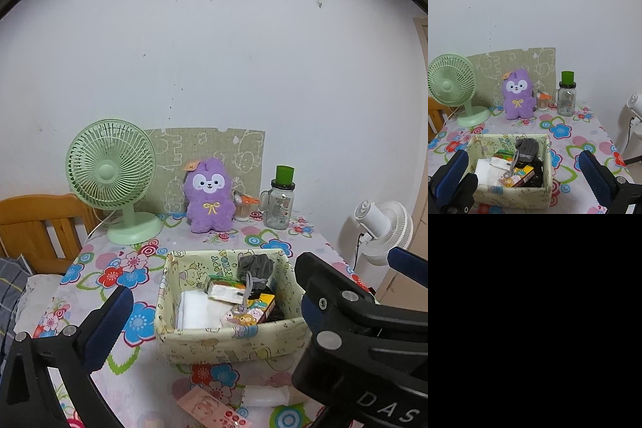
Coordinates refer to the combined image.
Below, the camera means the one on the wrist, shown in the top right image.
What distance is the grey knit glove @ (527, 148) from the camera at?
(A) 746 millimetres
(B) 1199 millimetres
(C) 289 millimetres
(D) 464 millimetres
(C) 289 millimetres
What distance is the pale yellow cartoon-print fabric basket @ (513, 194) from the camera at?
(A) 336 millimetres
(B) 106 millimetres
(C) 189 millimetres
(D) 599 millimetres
(C) 189 millimetres
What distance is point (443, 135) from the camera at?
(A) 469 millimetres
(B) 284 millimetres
(A) 469 millimetres
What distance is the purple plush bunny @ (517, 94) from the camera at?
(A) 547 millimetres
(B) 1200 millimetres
(A) 547 millimetres
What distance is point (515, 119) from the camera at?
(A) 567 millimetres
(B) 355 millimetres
(A) 567 millimetres
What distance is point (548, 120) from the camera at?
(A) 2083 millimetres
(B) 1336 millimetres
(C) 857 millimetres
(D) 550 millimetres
(D) 550 millimetres
